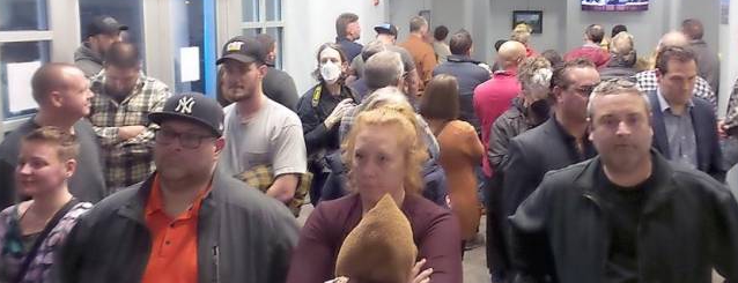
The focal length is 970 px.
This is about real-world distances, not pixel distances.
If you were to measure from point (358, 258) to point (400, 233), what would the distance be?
4.8 inches

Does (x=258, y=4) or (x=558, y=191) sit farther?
(x=258, y=4)

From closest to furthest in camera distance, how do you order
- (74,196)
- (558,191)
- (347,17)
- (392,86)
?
1. (558,191)
2. (74,196)
3. (392,86)
4. (347,17)

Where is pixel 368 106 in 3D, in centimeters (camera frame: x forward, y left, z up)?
(387, 0, 14)

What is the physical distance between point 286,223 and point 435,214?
0.44 metres

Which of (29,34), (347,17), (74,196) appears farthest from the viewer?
(347,17)

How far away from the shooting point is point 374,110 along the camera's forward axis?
291 cm

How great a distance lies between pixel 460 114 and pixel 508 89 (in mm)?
1008

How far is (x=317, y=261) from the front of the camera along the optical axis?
8.55 feet

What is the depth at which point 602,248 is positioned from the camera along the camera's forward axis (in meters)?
2.58

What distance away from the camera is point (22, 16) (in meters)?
5.52

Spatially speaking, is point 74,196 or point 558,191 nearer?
point 558,191

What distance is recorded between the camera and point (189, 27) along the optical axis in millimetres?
7564

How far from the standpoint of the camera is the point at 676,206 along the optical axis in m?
2.53

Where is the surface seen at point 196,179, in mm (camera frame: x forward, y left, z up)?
(2708, 479, -106)

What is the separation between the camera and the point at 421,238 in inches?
102

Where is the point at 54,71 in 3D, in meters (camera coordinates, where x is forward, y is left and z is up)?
(3.68, 1.18, 0.26)

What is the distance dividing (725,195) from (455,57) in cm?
504

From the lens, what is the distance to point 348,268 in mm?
2417

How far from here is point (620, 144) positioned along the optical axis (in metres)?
2.56

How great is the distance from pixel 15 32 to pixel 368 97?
2.23 metres

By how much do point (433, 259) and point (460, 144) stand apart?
2634 millimetres

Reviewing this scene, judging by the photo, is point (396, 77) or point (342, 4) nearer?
point (396, 77)
